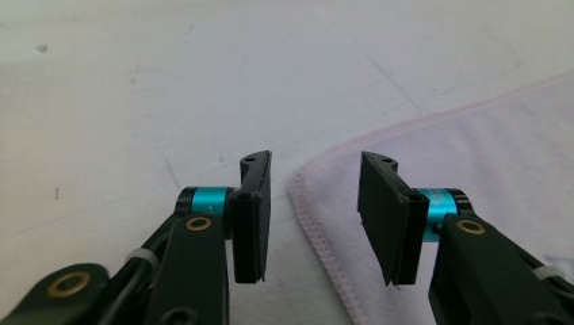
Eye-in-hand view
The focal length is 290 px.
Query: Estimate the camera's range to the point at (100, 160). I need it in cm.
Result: 12.5 centimeters
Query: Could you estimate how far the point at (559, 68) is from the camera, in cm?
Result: 23.9 centimeters
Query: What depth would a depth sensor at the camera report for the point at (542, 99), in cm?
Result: 20.4 centimeters
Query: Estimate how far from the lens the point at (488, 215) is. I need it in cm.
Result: 13.5 centimeters
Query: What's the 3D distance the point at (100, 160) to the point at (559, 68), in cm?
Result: 33.3 centimeters
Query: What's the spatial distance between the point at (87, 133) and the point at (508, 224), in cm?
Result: 19.7 centimeters
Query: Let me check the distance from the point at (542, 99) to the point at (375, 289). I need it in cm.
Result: 19.7 centimeters
